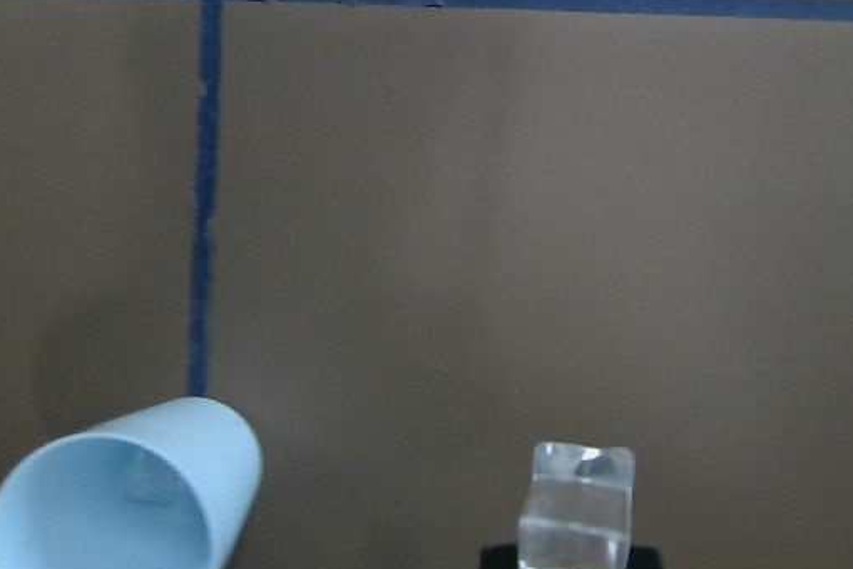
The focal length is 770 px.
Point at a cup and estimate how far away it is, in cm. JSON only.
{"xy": [119, 492], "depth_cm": 31.6}
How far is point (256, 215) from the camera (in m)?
0.339
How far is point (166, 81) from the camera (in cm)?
33.9
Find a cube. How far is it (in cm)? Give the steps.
Location: (581, 506)
Edges: (523, 510), (630, 516)
Size in pixels = sqrt((630 - 523)^2 + (516 - 510)^2) = 107 px
Physical size: about 2.3 cm
Distance = focal length * physical size / size in pixels = 770 * 2.3 / 107 = 16.6 cm
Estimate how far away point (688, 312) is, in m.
0.337
